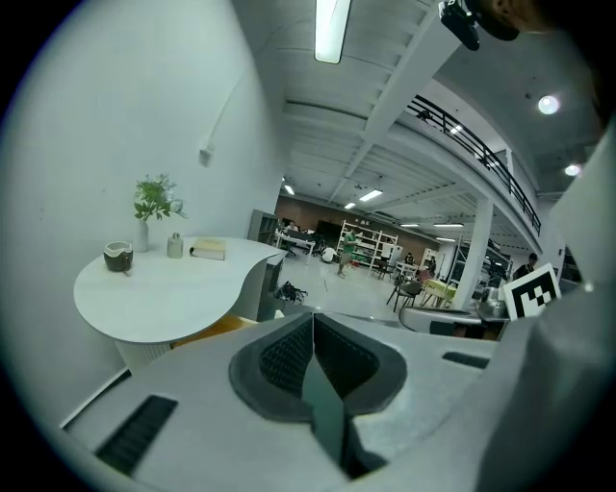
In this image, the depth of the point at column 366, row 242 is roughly 487.8 centimeters.
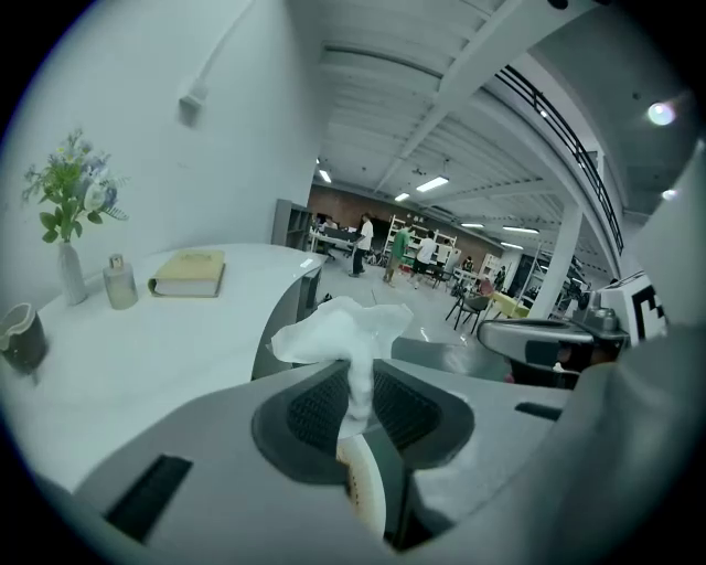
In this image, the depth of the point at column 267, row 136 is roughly 78.5 centimeters.
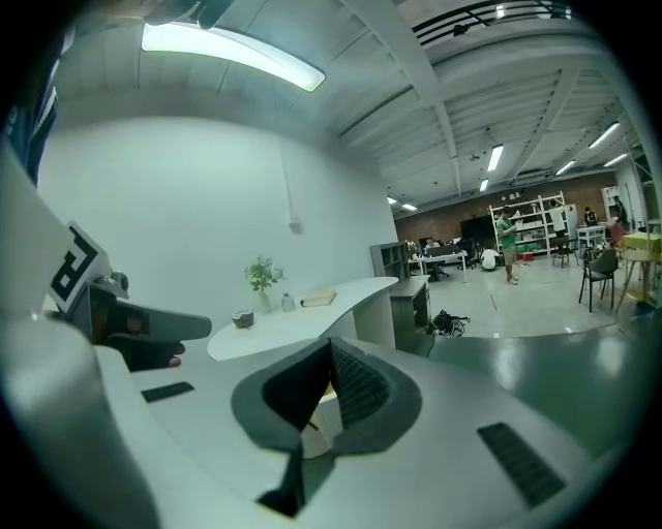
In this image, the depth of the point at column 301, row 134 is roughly 131.9 centimeters.
